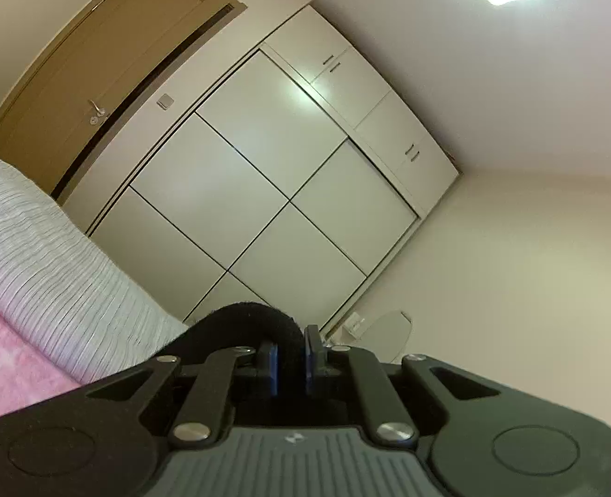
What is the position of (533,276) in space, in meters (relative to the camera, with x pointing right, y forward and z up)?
(1.199, 1.544, -0.144)

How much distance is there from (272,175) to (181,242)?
71.0 cm

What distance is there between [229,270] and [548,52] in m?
2.246

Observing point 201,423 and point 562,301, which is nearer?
point 201,423

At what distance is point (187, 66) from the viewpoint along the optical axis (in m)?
1.837

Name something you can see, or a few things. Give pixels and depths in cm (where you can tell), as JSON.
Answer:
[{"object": "brown door", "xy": [114, 59], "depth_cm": 162.8}, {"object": "black garment", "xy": [235, 324]}, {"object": "white wardrobe", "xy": [263, 184], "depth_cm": 216.1}, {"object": "striped grey cover", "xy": [36, 249], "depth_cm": 75.2}]

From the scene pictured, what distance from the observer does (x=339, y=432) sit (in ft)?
0.202

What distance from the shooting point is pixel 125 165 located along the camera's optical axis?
6.104 ft

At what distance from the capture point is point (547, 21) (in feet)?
3.353

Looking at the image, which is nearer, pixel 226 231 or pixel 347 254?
pixel 226 231

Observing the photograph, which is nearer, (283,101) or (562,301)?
(562,301)

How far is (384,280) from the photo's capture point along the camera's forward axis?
2.406m

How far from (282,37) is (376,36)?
64.6 cm

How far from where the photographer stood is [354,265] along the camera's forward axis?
2488 millimetres

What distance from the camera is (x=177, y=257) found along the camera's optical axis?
2.089 meters

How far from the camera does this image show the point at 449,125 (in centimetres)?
229.6

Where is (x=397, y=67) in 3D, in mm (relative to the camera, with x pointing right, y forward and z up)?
(665, 2182, 1283)

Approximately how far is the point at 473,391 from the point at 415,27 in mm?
2238
